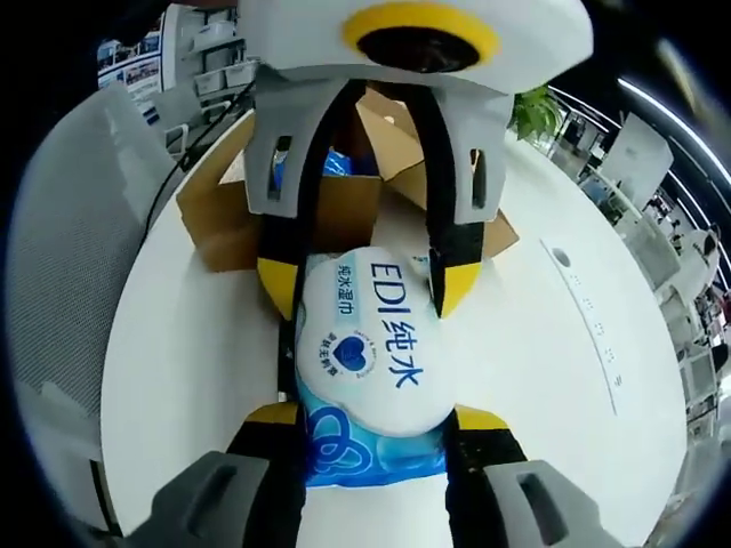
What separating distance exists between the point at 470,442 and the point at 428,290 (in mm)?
86

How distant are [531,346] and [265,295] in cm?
25.3

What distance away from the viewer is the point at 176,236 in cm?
20.7

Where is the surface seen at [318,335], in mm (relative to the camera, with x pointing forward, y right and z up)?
(105, -26, -19)

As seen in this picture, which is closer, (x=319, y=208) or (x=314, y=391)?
(x=314, y=391)

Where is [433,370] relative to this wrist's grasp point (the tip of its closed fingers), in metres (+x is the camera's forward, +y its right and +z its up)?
(-0.025, 0.014, 0.021)

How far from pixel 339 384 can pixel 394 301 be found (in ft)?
0.168

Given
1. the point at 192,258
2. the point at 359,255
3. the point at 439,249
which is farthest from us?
the point at 192,258

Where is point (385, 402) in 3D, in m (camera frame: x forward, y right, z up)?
(0.090, 0.003, -0.044)

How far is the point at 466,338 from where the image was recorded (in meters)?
0.195

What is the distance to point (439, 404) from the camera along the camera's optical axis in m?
0.092

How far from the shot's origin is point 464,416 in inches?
3.44

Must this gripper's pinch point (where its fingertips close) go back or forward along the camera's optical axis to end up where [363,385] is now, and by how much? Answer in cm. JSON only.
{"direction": "back", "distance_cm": 3.5}

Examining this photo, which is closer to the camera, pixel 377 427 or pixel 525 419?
pixel 377 427

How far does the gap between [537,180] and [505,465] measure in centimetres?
67.8

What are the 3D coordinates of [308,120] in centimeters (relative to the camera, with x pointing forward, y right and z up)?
(6.8, -2.4, 6.2)

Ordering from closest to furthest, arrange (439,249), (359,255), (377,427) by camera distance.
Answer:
(377,427) < (439,249) < (359,255)

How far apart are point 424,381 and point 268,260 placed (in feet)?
0.290

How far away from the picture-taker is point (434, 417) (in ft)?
0.293

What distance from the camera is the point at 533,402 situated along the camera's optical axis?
16.8cm

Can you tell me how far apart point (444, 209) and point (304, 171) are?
6.0cm

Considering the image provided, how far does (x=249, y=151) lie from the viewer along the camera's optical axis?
7.3 cm

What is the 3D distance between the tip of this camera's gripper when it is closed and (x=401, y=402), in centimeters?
3.9

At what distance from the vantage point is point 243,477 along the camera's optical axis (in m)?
0.043

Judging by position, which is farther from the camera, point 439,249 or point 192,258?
point 192,258

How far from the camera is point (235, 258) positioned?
0.600 ft

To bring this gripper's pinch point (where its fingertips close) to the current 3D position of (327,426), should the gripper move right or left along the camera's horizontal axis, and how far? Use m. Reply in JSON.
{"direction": "left", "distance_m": 0.031}
